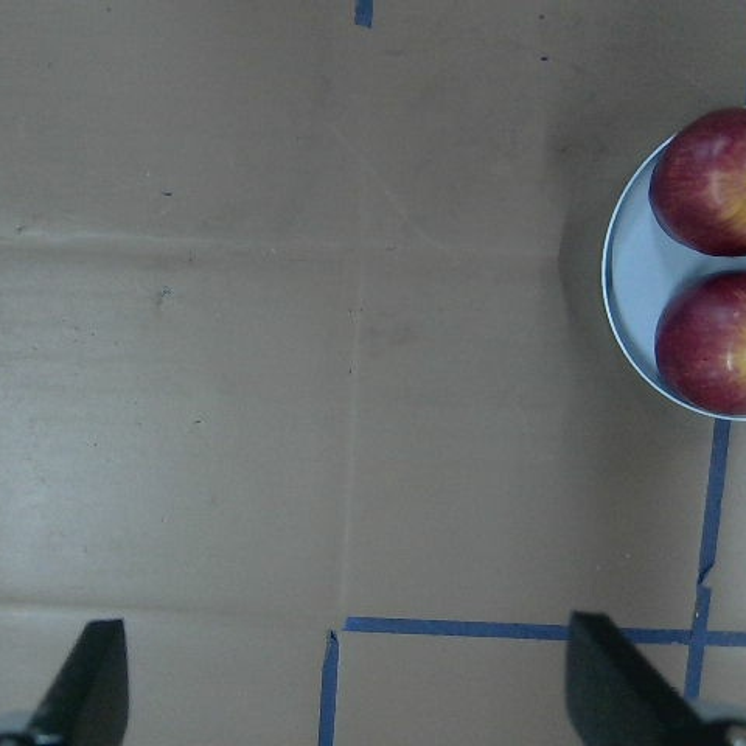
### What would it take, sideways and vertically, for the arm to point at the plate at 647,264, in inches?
About 7.9 in to the right and 3.7 in up.

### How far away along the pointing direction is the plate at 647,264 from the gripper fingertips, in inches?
The plate at 647,264 is 11.3 in ahead.

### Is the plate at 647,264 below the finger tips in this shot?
No.

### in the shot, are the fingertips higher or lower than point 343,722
The fingertips are higher in the shot.

